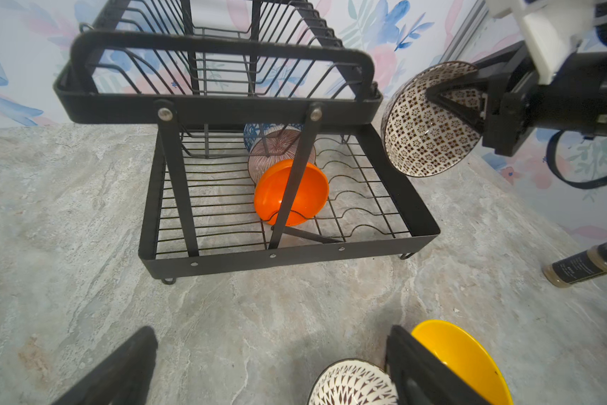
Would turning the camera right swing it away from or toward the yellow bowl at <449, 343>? Toward
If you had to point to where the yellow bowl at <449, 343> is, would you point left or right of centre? Right
